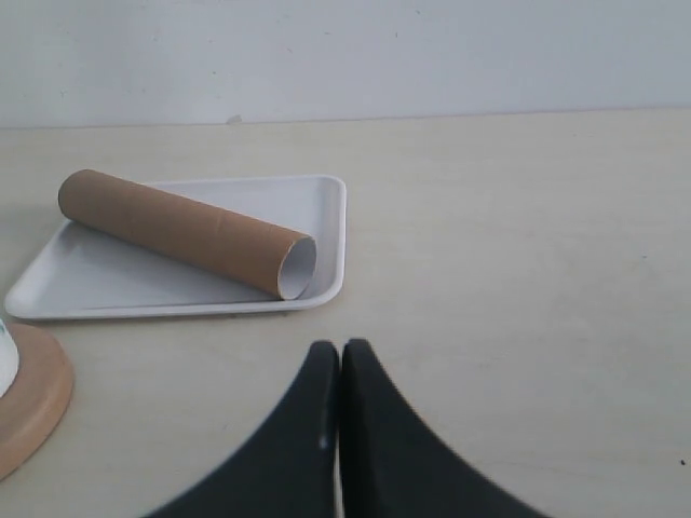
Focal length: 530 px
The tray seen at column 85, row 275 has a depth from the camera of 0.450 m.
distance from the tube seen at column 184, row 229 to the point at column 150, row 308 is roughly 0.064 m
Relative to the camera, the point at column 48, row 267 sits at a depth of 0.457 m.
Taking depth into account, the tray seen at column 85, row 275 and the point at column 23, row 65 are 0.403 m apart.
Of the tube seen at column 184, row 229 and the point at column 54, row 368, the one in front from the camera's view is the point at column 54, row 368.
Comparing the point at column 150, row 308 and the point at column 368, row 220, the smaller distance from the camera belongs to the point at column 150, row 308.
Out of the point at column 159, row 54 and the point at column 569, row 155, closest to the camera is the point at column 569, row 155.
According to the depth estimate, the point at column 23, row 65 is 0.693 m from the camera.
